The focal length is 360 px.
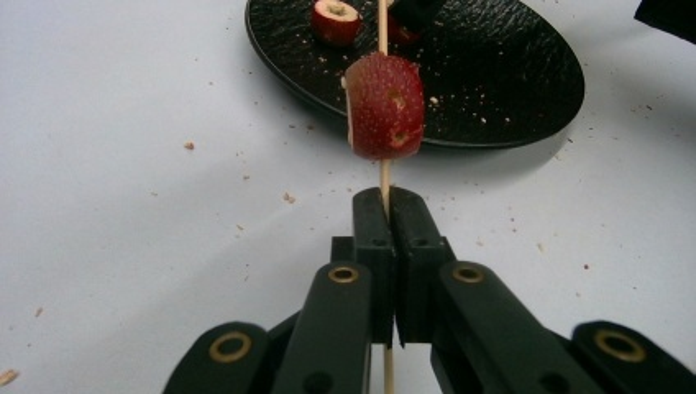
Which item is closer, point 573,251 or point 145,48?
point 573,251

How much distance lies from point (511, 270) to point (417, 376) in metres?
0.064

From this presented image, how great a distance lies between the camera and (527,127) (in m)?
0.182

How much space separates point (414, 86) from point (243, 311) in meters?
0.095

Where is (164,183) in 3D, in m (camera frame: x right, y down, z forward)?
(-0.079, -0.006, 0.152)

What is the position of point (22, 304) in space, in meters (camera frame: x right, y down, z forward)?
(-0.107, 0.035, 0.116)

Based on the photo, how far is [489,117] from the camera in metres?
0.190

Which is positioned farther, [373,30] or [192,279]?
[373,30]

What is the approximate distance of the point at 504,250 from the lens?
15.8 centimetres

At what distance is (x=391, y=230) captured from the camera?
93mm

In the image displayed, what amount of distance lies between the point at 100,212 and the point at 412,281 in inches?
5.08

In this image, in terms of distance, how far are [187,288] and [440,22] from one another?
241mm

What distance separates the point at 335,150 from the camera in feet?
0.586

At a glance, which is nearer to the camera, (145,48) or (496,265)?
(496,265)

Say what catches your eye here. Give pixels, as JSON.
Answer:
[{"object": "thin wooden skewer", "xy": [381, 25]}]

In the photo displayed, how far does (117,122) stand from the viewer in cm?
16.8

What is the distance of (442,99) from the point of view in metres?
0.201

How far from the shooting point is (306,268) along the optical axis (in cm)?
13.9
